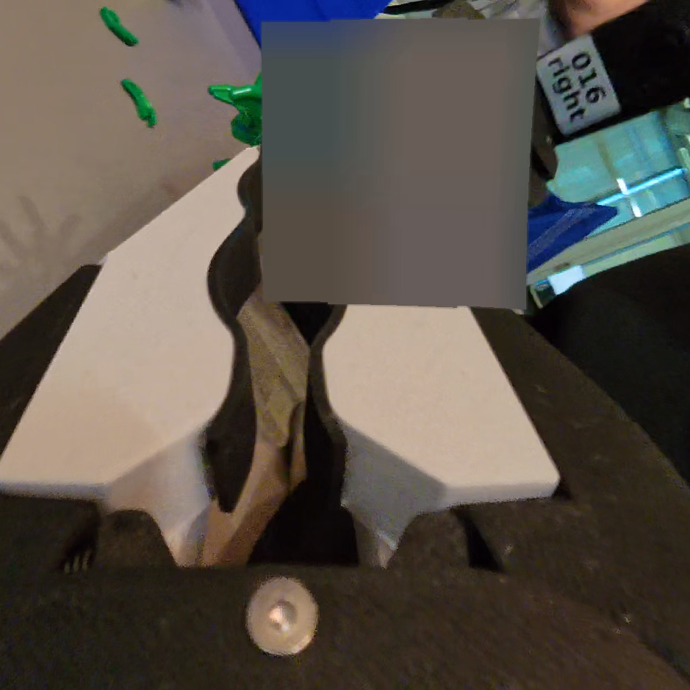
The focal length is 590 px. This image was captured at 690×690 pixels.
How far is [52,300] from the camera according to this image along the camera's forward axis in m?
0.085

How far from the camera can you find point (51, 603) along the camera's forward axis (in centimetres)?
5.5

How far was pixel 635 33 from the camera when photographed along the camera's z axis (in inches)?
9.55

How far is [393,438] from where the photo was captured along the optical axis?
7.4cm

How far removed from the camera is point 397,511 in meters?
0.076

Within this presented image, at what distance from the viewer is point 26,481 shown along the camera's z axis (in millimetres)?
67

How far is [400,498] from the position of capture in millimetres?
74

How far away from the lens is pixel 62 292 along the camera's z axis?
0.087 meters
